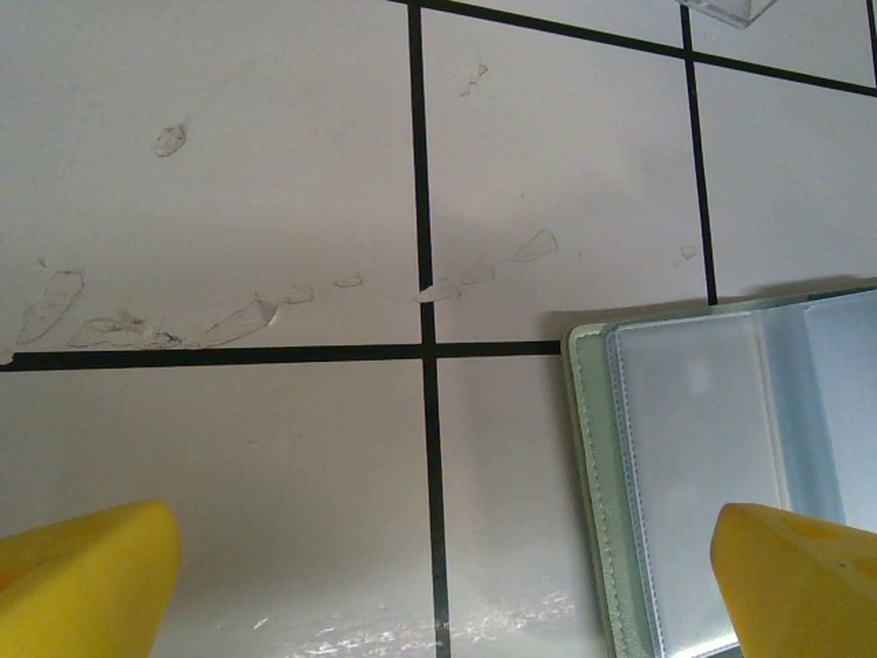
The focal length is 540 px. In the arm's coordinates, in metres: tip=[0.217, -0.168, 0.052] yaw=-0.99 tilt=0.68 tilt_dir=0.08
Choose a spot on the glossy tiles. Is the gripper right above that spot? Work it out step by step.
Glossy tiles: pixel (248, 453)
Where the gripper would land: (378, 490)
Offset right in the picture ≈ -0.030 m
Offset up in the picture ≈ 0.010 m
Picture right, in the arm's axes = (cos(yaw), sin(yaw)) = (cos(-0.99), sin(-0.99)) = (0.549, -0.836)
Picture up, in the arm's axes = (-sin(yaw), cos(yaw)) = (0.836, 0.549)
Move = offset right · picture right + offset up · picture up = -0.030 · (0.549, -0.836) + 0.010 · (0.836, 0.549) = (-0.008, 0.031) m
Target = tip + move = (0.217, -0.168) + (-0.008, 0.031) = (0.209, -0.137) m
Distance to move = √((-0.008)² + 0.031²) = 0.032 m
Lined up (within 0.02 m)? 0.032 ≥ 0.02, so no
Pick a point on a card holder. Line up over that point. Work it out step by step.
Card holder: pixel (685, 466)
Where the gripper would land: (378, 490)
Offset right in the picture ≈ 0.089 m
Offset up in the picture ≈ 0.004 m
Picture right, in the arm's axes = (cos(yaw), sin(yaw)) = (cos(-0.99), sin(-0.99)) = (0.549, -0.836)
Picture up, in the arm's axes = (-sin(yaw), cos(yaw)) = (0.836, 0.549)
Move = offset right · picture right + offset up · picture up = 0.089 · (0.549, -0.836) + 0.004 · (0.836, 0.549) = (0.052, -0.072) m
Target = tip + move = (0.217, -0.168) + (0.052, -0.072) = (0.269, -0.240) m
Distance to move = √(0.052² + (-0.072)²) = 0.089 m
Lined up to begin with (within 0.02 m)? 0.089 ≥ 0.02, so no
